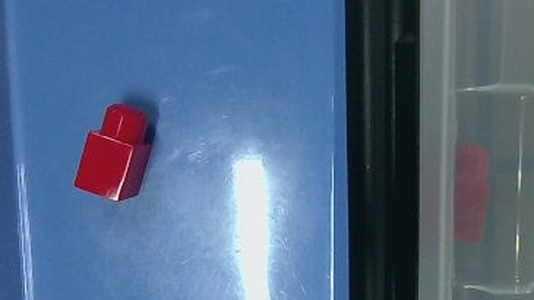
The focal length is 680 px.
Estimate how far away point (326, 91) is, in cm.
43.8
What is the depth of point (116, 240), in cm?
45.9
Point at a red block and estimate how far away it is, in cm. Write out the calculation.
Location: (114, 157)
Edge pixels: (103, 197), (129, 107)
Apparent span = sqrt((129 - 103)**2 + (197 - 107)**2) = 94 px
True span ~ 5.9 cm
Distance = focal length * true span / apparent span = 680 * 5.9 / 94 = 42.7 cm
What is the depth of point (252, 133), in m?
0.444
